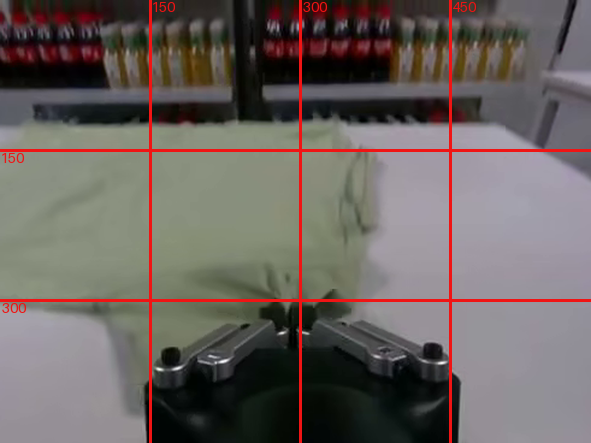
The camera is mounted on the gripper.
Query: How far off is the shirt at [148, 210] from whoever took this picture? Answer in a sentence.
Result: The shirt at [148, 210] is at a depth of 0.422m.
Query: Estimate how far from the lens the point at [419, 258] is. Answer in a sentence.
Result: Looking through the camera, the point at [419, 258] is about 0.352m away.
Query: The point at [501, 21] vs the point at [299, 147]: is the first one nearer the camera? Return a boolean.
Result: false
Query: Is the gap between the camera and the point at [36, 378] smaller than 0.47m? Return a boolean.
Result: true
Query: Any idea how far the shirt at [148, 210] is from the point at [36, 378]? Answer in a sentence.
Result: Taking depth into account, the shirt at [148, 210] and the point at [36, 378] are 0.218m apart.
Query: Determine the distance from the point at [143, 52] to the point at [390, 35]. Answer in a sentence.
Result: The point at [390, 35] lies at a distance from the point at [143, 52] of about 0.822m.
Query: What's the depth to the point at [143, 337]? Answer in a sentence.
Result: The point at [143, 337] has a depth from the camera of 0.261m.
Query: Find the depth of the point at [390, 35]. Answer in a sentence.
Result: The point at [390, 35] appears at a camera distance of 1.321m.
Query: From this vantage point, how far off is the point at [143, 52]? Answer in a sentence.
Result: Measured from the camera, the point at [143, 52] is 1.325m away.
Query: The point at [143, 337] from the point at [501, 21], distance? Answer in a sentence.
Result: The direct distance between the point at [143, 337] and the point at [501, 21] works out to 1.493m.
